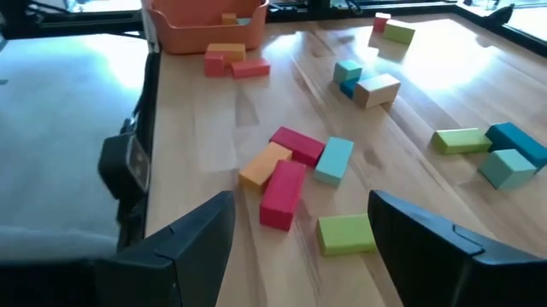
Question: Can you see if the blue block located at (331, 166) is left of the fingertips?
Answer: No

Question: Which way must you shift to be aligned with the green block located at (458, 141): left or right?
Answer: right

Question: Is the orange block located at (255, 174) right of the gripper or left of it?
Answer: left

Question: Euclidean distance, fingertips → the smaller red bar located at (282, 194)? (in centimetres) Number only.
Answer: 14.3

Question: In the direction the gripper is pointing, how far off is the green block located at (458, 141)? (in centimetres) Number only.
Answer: 22.3

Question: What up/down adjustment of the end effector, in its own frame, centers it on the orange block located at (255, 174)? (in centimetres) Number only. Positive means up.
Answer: -6.3

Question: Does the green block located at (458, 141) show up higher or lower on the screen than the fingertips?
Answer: Higher

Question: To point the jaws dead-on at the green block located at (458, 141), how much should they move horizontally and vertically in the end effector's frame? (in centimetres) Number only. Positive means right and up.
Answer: (20.5, -4.7)

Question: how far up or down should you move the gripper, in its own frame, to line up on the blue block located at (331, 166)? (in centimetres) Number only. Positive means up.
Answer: -6.1

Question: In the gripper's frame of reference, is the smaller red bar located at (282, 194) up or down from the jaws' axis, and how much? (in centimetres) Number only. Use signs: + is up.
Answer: -6.7

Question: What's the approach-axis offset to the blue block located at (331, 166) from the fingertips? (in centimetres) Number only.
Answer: 17.6

